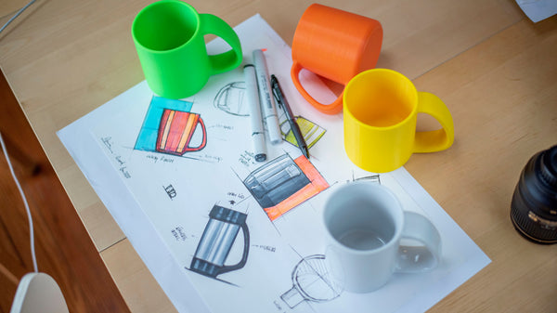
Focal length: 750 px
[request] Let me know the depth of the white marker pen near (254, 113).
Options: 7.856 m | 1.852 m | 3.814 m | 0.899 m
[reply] 0.899 m
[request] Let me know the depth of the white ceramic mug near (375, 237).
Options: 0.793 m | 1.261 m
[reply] 0.793 m
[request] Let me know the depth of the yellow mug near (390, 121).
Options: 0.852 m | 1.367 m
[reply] 0.852 m
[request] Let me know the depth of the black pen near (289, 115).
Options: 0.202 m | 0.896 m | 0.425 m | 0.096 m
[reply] 0.896 m
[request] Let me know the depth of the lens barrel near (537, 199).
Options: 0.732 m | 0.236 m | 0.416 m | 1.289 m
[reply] 0.732 m
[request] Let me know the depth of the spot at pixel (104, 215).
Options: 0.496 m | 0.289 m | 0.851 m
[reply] 0.851 m
